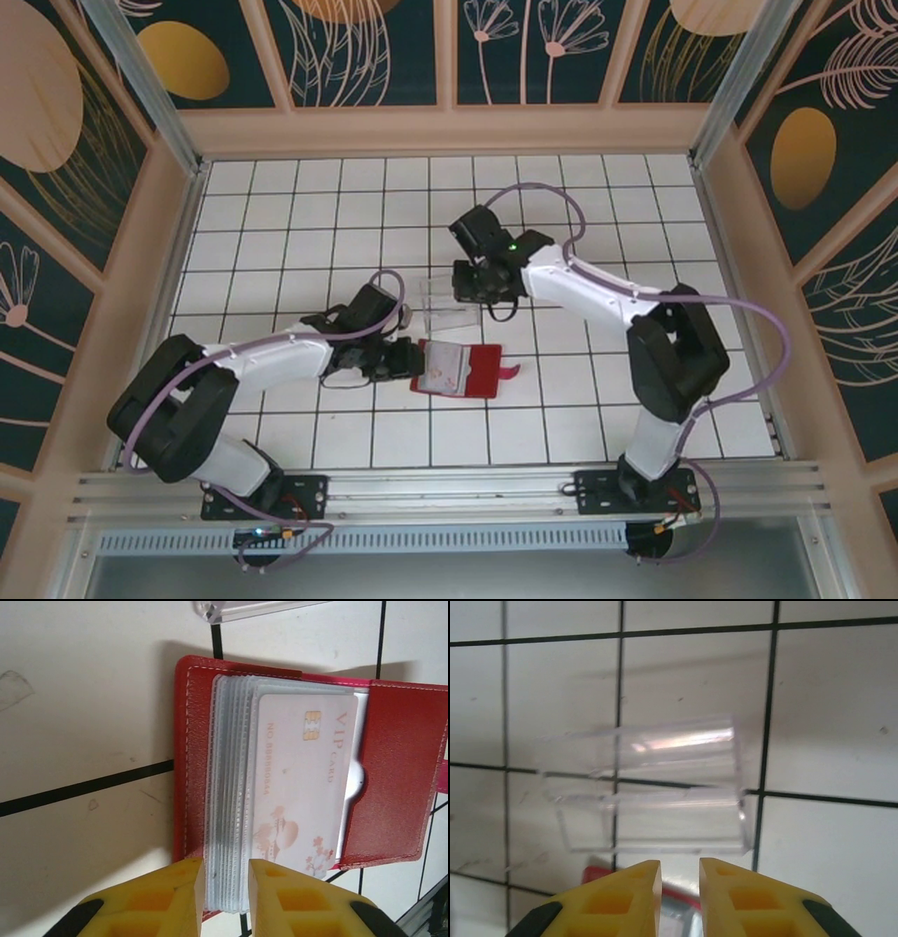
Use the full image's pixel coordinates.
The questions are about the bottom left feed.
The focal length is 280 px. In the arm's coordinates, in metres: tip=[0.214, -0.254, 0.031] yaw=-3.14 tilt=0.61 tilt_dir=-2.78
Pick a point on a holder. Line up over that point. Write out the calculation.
Holder: at (399, 776)
Going straight down, the gripper lands at: (208, 854)
Error right in the picture ≈ 0.115 m
Error up in the picture ≈ 0.015 m
Picture right, in the arm's axes = (cos(yaw), sin(yaw)) = (cos(-3.14), sin(-3.14)) = (-1.000, -0.002)
Picture up, in the arm's axes = (-sin(yaw), cos(yaw)) = (0.002, -1.000)
Move = error right × picture right + error up × picture up = 0.115 × (-1.000, -0.002) + 0.015 × (0.002, -1.000) = (-0.115, -0.015) m
New position = tip + move = (0.214, -0.254) + (-0.115, -0.015) = (0.099, -0.269) m
Length of the move = √((-0.115)² + (-0.015)²) = 0.116 m
Lined up before the move (within 0.02 m)? 0.116 ≥ 0.02, so no
